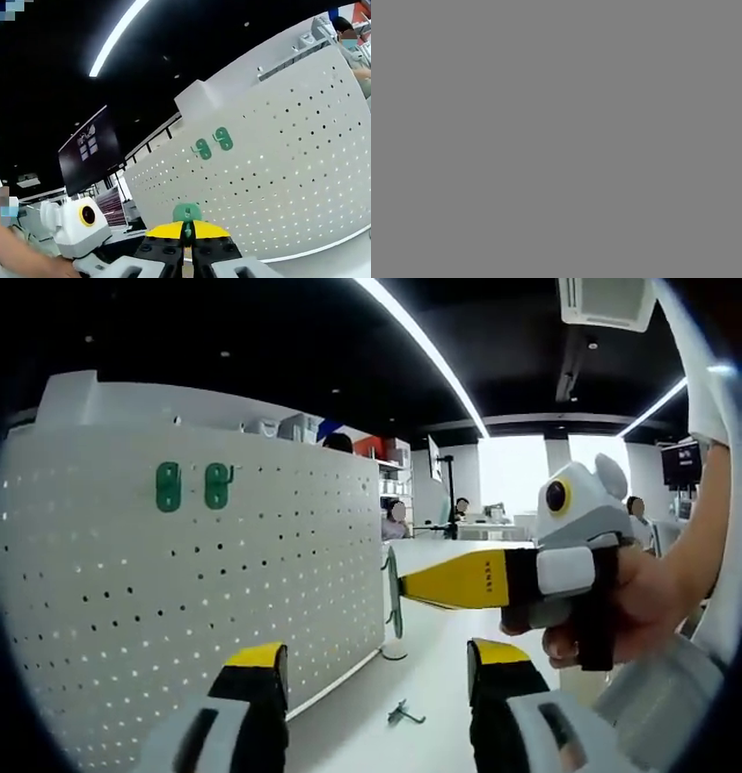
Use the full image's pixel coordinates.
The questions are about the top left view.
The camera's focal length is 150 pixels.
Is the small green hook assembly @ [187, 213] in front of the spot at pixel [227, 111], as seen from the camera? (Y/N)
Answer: Y
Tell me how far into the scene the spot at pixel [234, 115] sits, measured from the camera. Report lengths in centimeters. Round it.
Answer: about 27 cm
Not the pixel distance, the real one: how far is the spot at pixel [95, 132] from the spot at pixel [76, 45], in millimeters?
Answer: about 1674 mm
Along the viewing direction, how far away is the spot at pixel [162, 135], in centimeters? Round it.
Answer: about 441 cm
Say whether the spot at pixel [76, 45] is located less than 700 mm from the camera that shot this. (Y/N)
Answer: N
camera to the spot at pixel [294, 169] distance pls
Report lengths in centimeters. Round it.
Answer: about 21 cm
